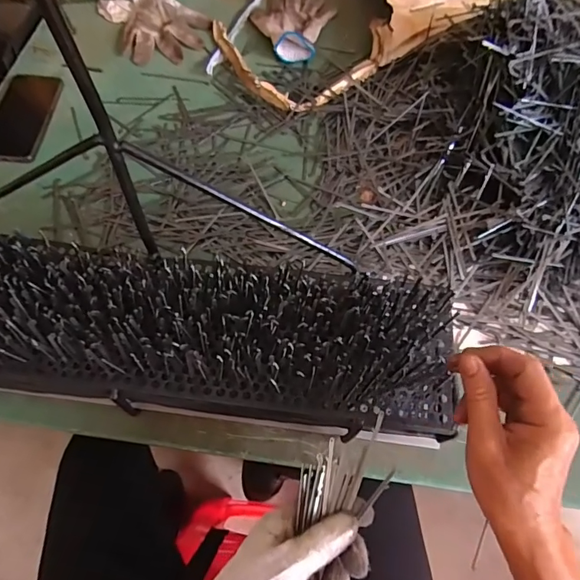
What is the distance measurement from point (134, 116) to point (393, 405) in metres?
0.56

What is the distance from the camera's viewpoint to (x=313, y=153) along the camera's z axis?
63.9 centimetres

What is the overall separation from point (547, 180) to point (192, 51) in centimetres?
58.0

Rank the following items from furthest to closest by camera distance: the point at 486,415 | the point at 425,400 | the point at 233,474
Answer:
1. the point at 233,474
2. the point at 425,400
3. the point at 486,415

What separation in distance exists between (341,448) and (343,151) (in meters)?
0.40

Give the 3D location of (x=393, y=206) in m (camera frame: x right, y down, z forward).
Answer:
(0.137, -0.110, 0.575)

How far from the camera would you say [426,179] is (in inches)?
23.14

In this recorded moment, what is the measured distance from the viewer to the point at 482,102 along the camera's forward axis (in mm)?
613

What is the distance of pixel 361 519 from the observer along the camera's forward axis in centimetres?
33.6

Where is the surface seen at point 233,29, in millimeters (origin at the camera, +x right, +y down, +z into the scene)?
(-97, -446, 749)

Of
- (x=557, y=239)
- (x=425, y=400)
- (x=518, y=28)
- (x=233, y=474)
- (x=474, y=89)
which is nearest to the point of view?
(x=425, y=400)

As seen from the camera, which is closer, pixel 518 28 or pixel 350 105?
pixel 518 28

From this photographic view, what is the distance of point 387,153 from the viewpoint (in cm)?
62.5

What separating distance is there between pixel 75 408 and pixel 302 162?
1.411 ft

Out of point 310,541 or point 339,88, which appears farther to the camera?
point 339,88

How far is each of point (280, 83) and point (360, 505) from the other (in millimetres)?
624

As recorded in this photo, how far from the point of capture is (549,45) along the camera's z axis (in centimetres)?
54.8

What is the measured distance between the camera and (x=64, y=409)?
477 millimetres

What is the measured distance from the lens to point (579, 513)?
999 mm

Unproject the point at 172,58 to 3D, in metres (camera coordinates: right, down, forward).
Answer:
(-0.193, -0.380, 0.720)

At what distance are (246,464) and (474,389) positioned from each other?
739 mm

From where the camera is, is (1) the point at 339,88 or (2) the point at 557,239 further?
(1) the point at 339,88

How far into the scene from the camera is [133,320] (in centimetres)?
38.4
